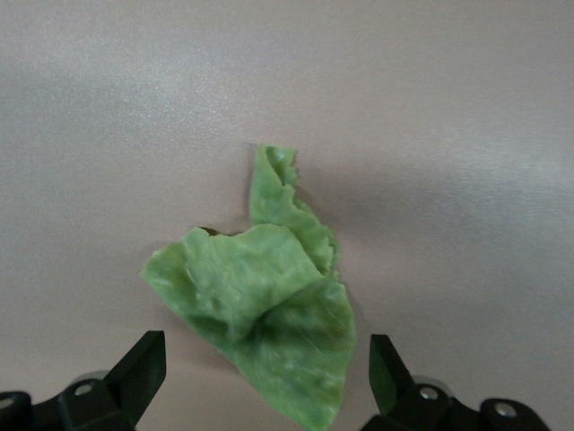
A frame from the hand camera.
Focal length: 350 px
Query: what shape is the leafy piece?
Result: it's an irregular, folded shape with a narrow strip sticking up at the top.
Query: depth of the leaf seen at [269, 310]
Result: Around 16.8 cm.
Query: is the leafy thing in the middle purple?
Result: no, it's green
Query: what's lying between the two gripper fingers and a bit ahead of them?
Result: a piece of lettuce
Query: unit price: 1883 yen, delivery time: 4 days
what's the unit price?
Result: 1883 yen
Query: Distance of the spot at [213, 275] from the lens?
Result: Around 16.4 cm.
